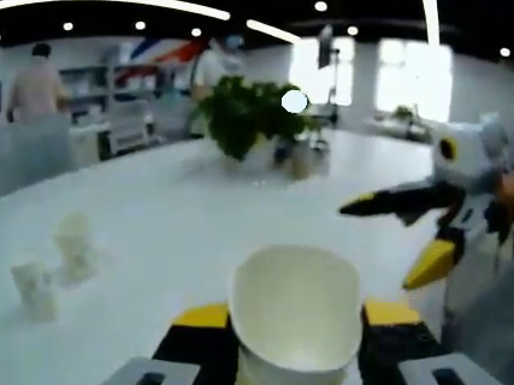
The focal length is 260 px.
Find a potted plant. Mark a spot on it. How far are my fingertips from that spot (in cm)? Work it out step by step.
Where the fingertips would meet: at (284, 293), depth ≈ 12.4 cm
Potted plant: at (246, 117), depth ≈ 65.4 cm
Forward = object depth − fingertip depth = 65.4 − 12.4 = 53.0 cm
Right of the fingertips ≈ -11.3 cm
Down from the fingertips ≈ -25.4 cm
Distance = √(forward² + right² + down²) = √(53.0² + (-11.3)² + (-25.4)²) = 59.8 cm
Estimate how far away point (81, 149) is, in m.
1.953
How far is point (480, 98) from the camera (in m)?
3.790
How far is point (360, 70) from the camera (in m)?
5.039
